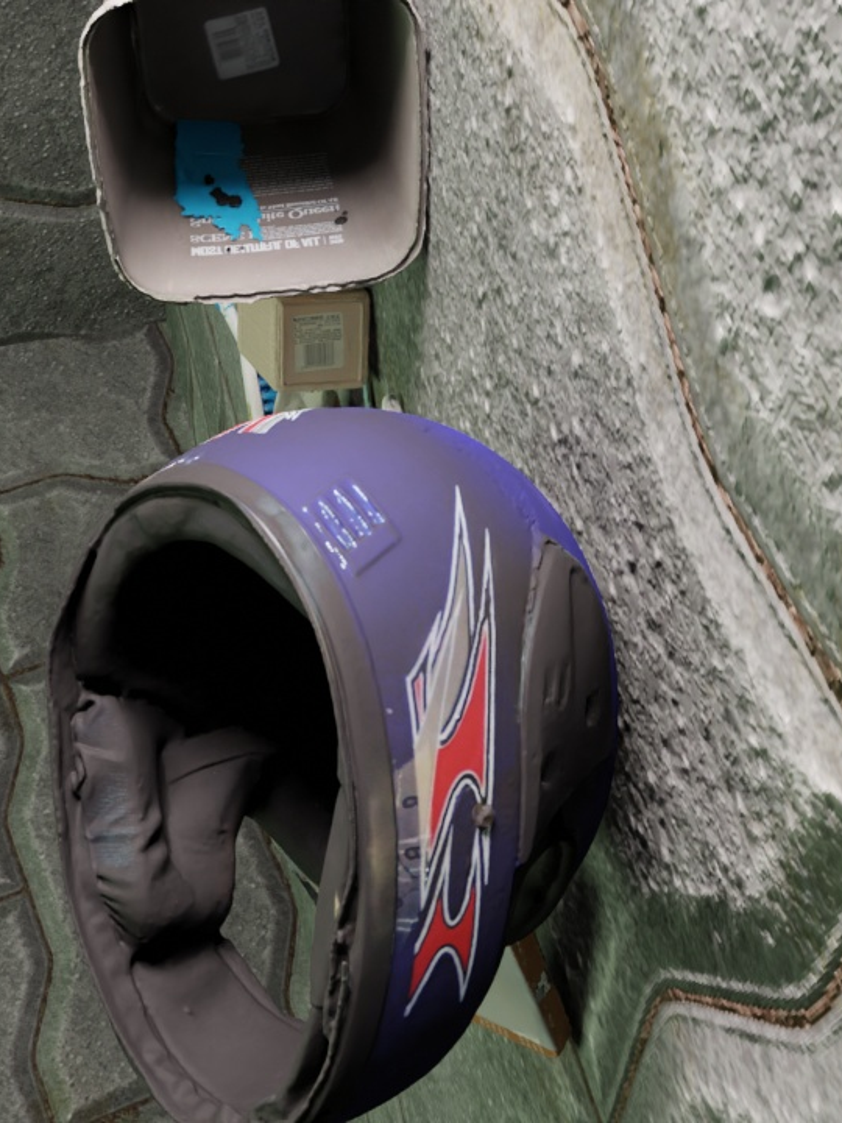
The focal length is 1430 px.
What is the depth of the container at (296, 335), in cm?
114.1
